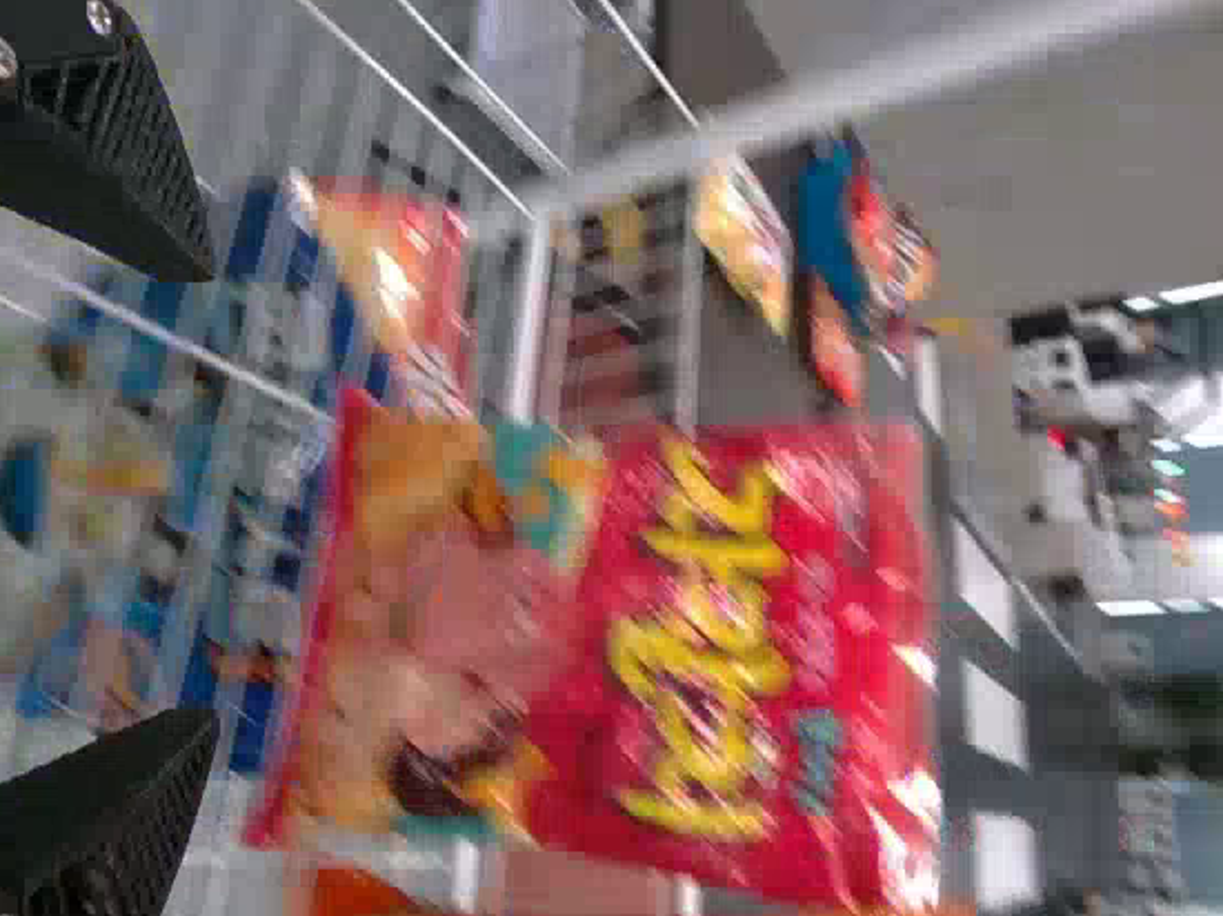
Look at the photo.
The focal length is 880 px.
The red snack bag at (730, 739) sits 26.8 cm from the camera.
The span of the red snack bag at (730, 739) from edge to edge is 12.0 cm.
